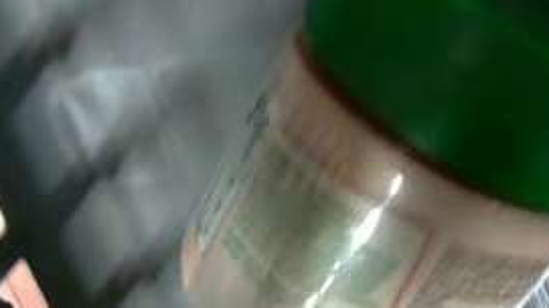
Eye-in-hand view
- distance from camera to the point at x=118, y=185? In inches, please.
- The camera sees the point at x=118, y=185 at a depth of 7.3 inches.
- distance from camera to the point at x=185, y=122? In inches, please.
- The camera sees the point at x=185, y=122 at a depth of 6.9 inches.
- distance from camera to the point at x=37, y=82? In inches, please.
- The camera sees the point at x=37, y=82 at a depth of 6.8 inches.
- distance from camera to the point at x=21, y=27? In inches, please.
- The camera sees the point at x=21, y=27 at a depth of 6.5 inches.
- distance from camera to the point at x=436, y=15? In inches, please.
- The camera sees the point at x=436, y=15 at a depth of 3.5 inches.
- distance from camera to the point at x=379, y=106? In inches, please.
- The camera sees the point at x=379, y=106 at a depth of 3.7 inches.
